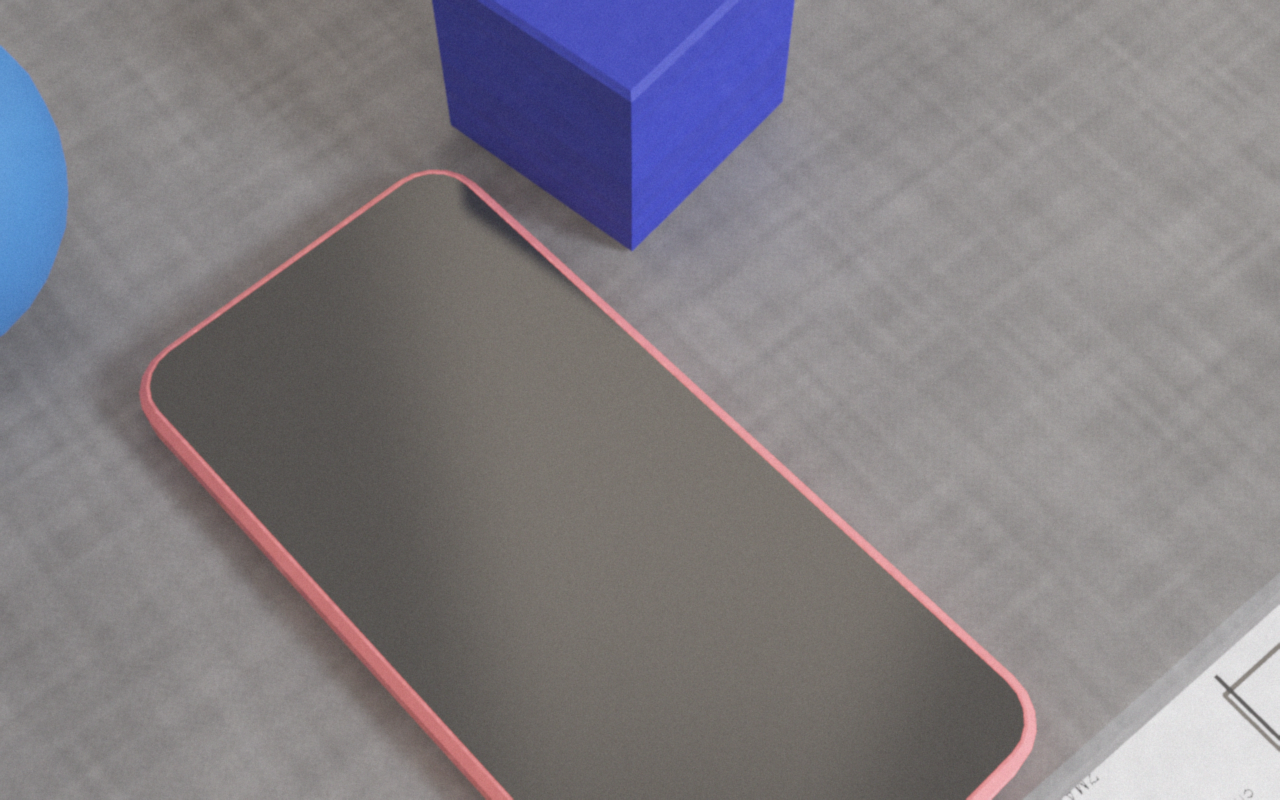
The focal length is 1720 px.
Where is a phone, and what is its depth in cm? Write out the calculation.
Location: (564, 532)
Endpoints: (429, 736), (725, 412)
Size in pixels = √((725 - 429)² + (736 - 412)²) = 439 px
Actual size ≈ 7.0 cm
Depth = focal length · actual size / size in pixels = 1720 · 7.0 / 439 = 27.4 cm
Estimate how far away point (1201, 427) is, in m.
0.289
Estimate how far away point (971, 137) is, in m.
0.318
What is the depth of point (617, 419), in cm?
28.0
